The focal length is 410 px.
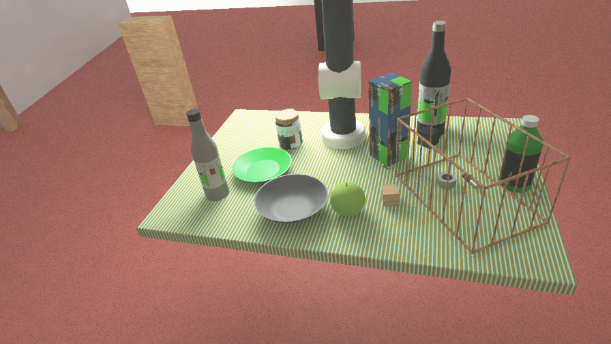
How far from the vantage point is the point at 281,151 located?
1107mm

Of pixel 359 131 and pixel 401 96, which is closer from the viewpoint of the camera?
pixel 401 96

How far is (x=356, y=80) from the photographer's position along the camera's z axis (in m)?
1.008

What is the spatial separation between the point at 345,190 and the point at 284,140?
0.326 m

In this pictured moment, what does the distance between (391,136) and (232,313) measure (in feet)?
3.315

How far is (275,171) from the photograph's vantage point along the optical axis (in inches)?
41.87

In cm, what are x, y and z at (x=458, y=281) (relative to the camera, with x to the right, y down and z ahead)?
(60.3, 43.1, 159.6)

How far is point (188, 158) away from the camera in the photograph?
254.9 cm

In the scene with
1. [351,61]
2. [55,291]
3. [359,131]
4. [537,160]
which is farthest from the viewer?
[55,291]

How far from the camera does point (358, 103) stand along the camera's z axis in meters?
2.904

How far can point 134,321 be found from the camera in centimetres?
161.0

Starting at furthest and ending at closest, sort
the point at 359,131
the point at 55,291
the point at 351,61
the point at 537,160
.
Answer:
the point at 55,291, the point at 359,131, the point at 351,61, the point at 537,160

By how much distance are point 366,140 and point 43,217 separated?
1962 mm

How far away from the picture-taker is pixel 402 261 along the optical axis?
78.2 cm

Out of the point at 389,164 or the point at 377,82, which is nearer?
the point at 377,82

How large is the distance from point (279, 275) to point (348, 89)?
974 mm

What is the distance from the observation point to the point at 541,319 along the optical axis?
56.32 inches

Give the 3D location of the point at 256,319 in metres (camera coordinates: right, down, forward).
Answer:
(-0.188, 0.565, 1.558)

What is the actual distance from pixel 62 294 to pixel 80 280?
8.7 centimetres

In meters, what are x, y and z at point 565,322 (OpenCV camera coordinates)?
(0.907, 0.524, 1.413)

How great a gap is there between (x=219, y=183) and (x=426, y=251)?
0.496 meters

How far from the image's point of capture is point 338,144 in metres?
1.107
